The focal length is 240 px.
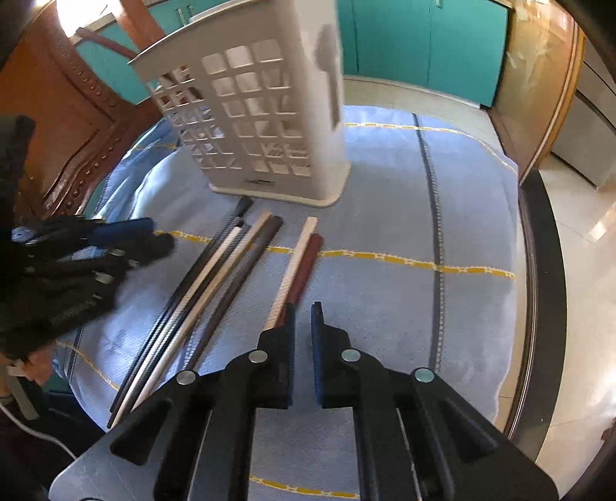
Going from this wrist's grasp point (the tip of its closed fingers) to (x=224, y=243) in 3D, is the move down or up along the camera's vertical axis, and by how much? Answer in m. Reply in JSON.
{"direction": "up", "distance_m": 0.042}

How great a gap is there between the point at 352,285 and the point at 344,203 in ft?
0.221

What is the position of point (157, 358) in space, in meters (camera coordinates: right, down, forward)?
(-0.112, 0.082, 0.142)

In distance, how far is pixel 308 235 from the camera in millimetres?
170

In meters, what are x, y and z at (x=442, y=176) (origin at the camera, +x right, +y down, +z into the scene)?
(0.121, -0.065, 0.176)

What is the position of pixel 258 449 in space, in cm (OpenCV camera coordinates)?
(-2.7, 11.8, 10.2)

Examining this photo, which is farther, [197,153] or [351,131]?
[351,131]

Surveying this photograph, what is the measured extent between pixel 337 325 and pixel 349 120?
0.219 metres

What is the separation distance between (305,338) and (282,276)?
0.149 feet

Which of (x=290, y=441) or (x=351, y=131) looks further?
(x=351, y=131)

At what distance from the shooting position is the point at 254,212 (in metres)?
0.194

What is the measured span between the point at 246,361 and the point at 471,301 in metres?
0.140

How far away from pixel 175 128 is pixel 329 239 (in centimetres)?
15.5

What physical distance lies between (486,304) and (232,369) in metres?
0.155

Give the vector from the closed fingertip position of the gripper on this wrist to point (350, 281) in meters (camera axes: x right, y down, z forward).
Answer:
(0.028, -0.017, 0.020)

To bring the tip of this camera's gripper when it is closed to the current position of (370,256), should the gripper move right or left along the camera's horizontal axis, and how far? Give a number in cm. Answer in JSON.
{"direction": "right", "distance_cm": 4.3}

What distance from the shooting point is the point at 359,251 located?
159 millimetres

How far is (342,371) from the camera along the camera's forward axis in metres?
0.076

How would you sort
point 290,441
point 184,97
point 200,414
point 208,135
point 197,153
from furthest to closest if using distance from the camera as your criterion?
point 197,153
point 208,135
point 184,97
point 290,441
point 200,414

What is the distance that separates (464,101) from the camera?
0.961 meters

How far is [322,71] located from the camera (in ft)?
0.333

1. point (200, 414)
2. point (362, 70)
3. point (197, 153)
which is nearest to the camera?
point (200, 414)

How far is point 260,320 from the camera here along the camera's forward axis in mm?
147

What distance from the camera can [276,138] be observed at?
0.464 feet

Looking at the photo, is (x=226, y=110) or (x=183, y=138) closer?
(x=226, y=110)

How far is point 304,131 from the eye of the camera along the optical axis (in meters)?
0.130

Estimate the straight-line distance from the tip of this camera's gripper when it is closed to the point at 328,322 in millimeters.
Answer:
18
